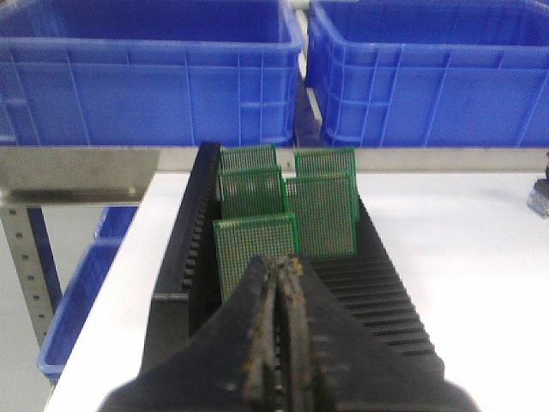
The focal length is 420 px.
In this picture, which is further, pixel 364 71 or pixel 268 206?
pixel 364 71

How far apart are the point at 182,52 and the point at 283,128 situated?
0.164 metres

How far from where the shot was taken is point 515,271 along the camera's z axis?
16.13 inches

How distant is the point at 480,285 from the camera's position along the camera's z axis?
0.390 m

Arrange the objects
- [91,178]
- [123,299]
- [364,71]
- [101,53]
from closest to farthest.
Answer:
1. [123,299]
2. [101,53]
3. [364,71]
4. [91,178]

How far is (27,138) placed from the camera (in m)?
0.561

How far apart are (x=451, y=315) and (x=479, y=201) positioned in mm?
232

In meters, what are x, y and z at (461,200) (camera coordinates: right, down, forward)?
(0.237, 0.017, 0.538)

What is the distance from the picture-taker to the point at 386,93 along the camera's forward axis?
55.7cm

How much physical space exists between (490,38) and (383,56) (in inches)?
17.19

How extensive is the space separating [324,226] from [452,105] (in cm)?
32.1

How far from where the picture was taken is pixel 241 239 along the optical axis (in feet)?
0.998

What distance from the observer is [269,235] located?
30.4cm

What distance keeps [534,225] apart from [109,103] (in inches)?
21.00

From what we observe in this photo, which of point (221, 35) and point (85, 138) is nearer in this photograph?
point (85, 138)

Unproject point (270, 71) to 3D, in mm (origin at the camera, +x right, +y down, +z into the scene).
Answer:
(-6, -144, 526)

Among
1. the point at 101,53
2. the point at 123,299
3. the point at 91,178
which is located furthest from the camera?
the point at 91,178

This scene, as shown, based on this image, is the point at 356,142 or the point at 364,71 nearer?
the point at 364,71

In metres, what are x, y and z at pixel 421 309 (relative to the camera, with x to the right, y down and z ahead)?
(0.125, 0.104, 0.360)

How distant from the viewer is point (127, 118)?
0.553m

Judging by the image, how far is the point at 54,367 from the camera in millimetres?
731

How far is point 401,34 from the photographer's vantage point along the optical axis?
81.3cm

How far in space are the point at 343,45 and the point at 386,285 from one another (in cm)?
31.3
